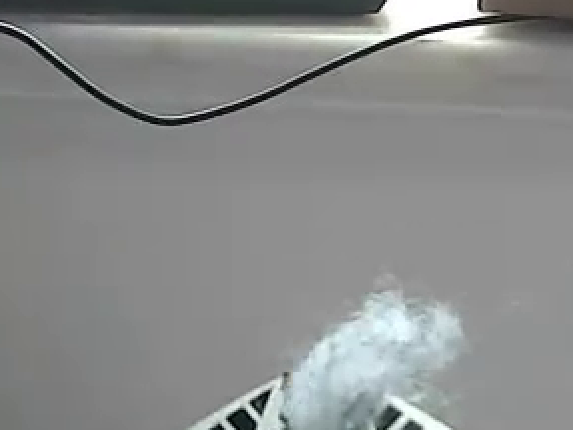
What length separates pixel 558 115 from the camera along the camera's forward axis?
327 millimetres

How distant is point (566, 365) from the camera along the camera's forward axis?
0.406 meters

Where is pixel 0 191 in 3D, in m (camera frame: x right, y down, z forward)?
(-0.119, -0.010, 0.386)

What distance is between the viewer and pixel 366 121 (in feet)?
1.180

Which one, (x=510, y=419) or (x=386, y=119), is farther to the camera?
(x=510, y=419)

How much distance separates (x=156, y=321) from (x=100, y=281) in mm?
31

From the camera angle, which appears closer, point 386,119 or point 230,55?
point 230,55

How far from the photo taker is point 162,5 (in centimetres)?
31.0

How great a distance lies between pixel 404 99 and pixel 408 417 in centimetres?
21.4

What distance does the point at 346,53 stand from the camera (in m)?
0.305

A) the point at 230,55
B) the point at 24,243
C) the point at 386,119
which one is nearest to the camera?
the point at 230,55

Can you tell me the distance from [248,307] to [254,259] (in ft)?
0.081

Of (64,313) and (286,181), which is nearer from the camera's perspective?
(286,181)

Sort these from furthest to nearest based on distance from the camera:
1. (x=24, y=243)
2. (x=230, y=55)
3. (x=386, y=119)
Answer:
(x=24, y=243) → (x=386, y=119) → (x=230, y=55)

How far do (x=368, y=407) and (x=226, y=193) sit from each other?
0.268 meters

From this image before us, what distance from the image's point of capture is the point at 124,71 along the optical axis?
1.010 ft

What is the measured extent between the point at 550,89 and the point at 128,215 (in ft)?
0.599

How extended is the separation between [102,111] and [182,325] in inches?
4.25

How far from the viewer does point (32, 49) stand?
11.93 inches

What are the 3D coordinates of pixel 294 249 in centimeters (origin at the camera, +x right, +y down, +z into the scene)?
(0.3, 1.5, 39.1)

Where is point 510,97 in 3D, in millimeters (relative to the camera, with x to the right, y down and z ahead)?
(79, -42, 316)

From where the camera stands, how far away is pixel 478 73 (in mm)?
309

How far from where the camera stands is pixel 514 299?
391 millimetres
